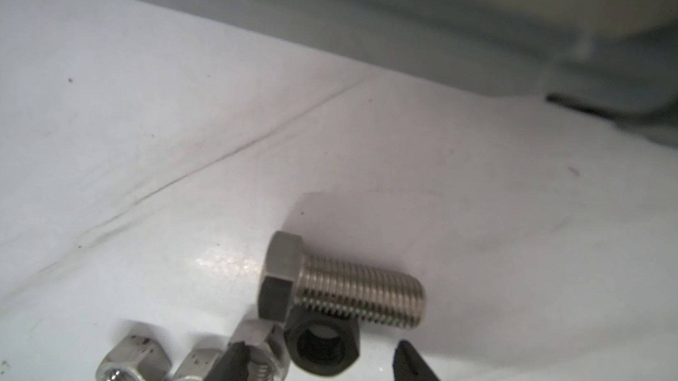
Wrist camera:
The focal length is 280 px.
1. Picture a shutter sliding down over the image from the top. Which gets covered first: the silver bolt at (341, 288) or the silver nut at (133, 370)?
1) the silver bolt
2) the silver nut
1) the silver bolt
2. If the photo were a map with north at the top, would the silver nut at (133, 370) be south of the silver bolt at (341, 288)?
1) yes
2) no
1) yes
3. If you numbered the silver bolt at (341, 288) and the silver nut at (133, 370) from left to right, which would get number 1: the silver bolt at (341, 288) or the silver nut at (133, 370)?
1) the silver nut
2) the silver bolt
1) the silver nut
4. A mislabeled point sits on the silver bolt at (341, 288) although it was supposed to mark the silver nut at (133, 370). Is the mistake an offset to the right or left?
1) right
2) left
1) right
